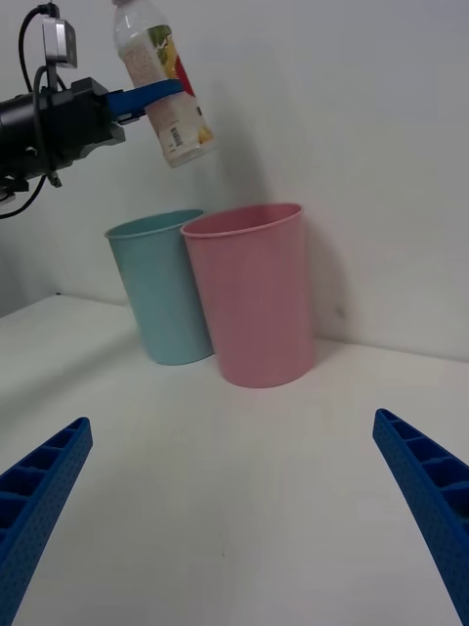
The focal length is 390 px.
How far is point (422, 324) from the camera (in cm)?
51.9
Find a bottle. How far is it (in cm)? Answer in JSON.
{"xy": [146, 42], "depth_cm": 37.3}
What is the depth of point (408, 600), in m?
0.275
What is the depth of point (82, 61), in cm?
67.5
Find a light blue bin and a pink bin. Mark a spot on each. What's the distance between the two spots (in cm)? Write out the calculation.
Light blue bin: at (153, 264), depth ≈ 54.4 cm
Pink bin: at (251, 279), depth ≈ 45.2 cm
Difference across the image ≈ 13.6 cm
Depth difference = 54.4 - 45.2 = 9.2 cm
Straight-line distance = √(difference across the image² + depth difference²) = √(13.6² + 9.2²) = 16.4 cm
